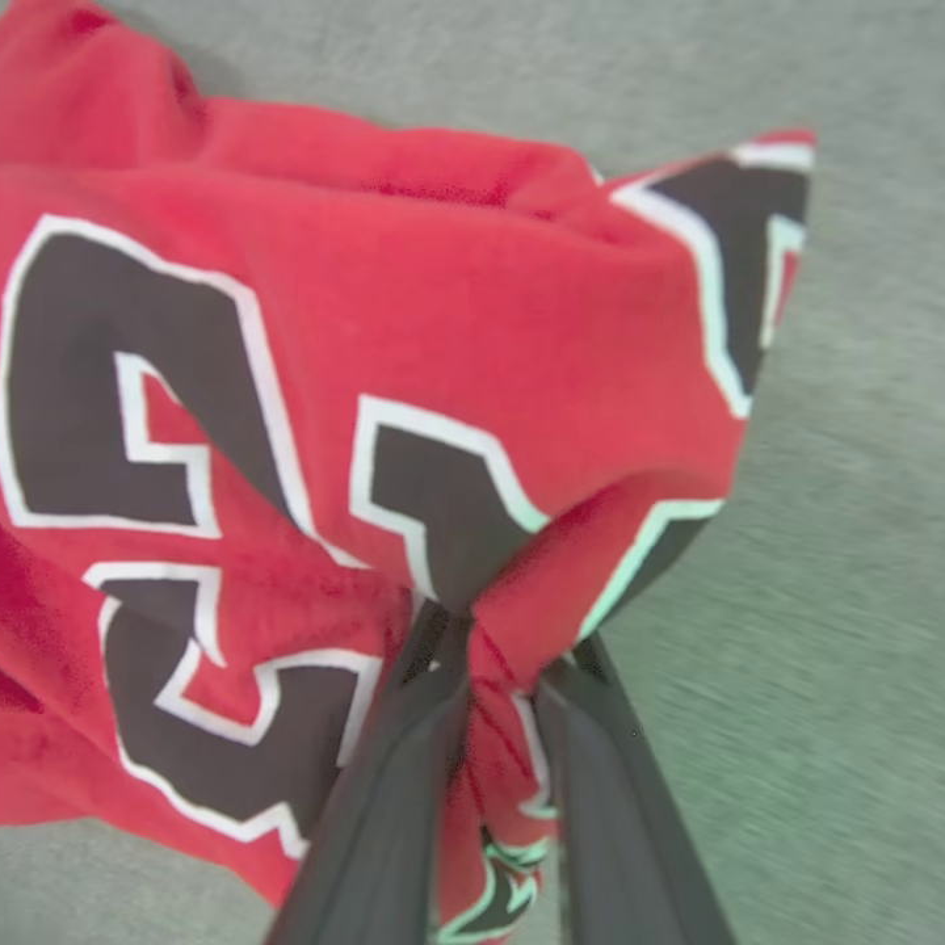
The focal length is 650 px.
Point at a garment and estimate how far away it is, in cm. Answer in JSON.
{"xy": [163, 391], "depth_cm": 8.8}
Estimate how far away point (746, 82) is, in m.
0.125
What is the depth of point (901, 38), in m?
0.122
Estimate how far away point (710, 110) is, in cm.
12.6
